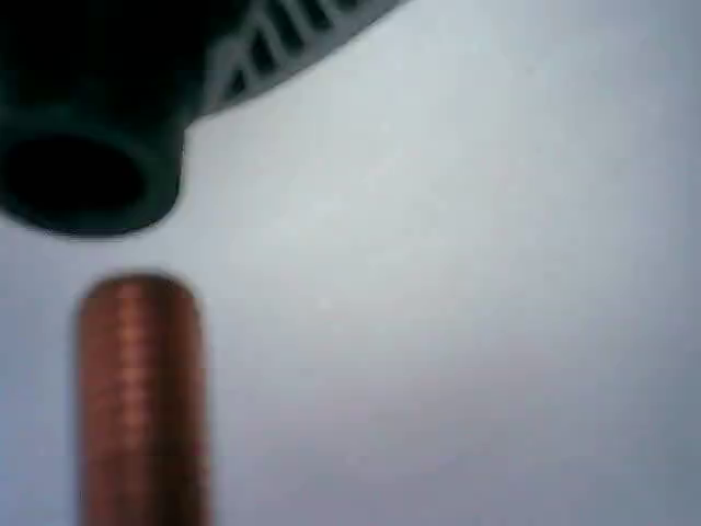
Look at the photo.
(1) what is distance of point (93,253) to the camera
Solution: about 9.7 inches
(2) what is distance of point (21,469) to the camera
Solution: about 7.7 inches
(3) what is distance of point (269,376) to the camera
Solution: about 8.4 inches
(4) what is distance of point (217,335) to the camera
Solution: about 8.8 inches
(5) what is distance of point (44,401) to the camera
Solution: about 8.3 inches
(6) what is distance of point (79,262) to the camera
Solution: about 9.6 inches
